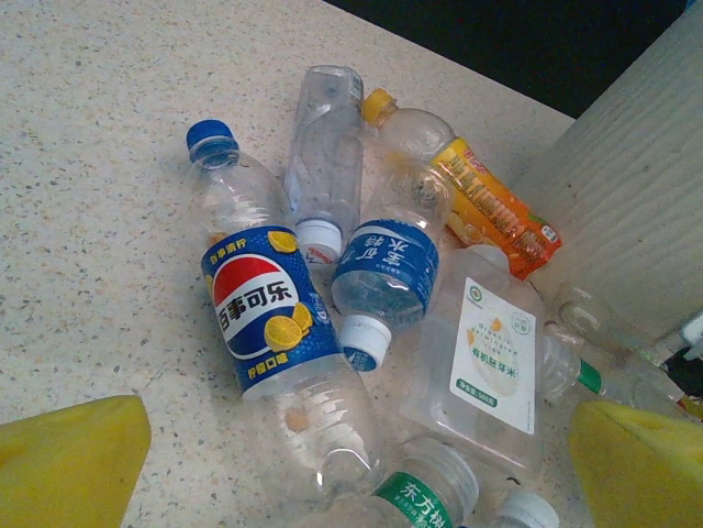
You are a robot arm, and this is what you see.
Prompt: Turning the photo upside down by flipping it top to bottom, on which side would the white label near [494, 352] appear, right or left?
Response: right

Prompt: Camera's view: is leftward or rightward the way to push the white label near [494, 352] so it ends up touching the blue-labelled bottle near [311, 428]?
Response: leftward

